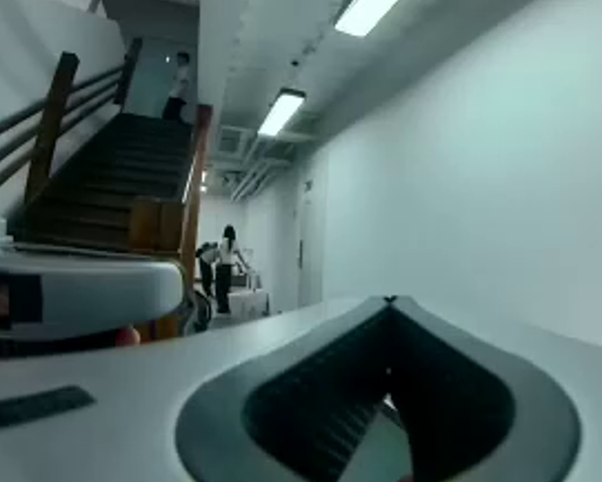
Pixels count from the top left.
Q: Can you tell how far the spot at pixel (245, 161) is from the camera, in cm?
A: 501.0 cm
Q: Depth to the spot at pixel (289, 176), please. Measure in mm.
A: 4849 mm
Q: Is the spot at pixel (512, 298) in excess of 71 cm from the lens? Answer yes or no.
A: Yes
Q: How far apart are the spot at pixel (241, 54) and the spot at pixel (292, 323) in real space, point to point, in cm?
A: 279.0 cm
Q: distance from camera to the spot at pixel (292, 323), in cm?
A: 10.2 cm
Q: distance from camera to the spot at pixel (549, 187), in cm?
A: 96.4 cm
